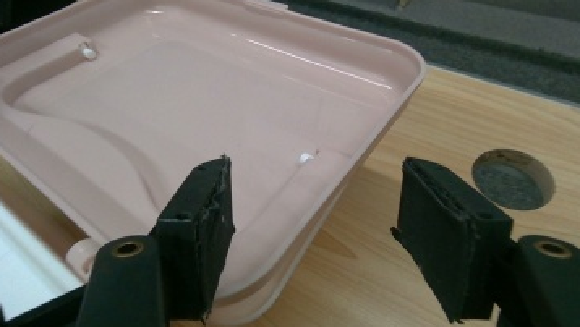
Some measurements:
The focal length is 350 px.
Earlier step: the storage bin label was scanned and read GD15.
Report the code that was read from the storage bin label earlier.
The storage bin label read GD15.
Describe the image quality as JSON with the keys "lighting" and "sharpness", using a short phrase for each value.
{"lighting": "indoor, moderately lit", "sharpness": "slightly soft"}
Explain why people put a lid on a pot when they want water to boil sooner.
A lid traps heat and steam, so the water heats up faster.
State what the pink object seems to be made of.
It seems to be made of plastic.
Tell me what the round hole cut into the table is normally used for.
A hole like that in a tabletop is normally used for passing cables through.
distance camera point (303, 36)
I need it in inches. Answer in a sentence.
Looking through the camera, point (303, 36) is about 8.0 inches away.
Range to the lid seen at (188, 89), in inches? Answer in a sentence.
The lid seen at (188, 89) sits 7.9 inches from the camera.
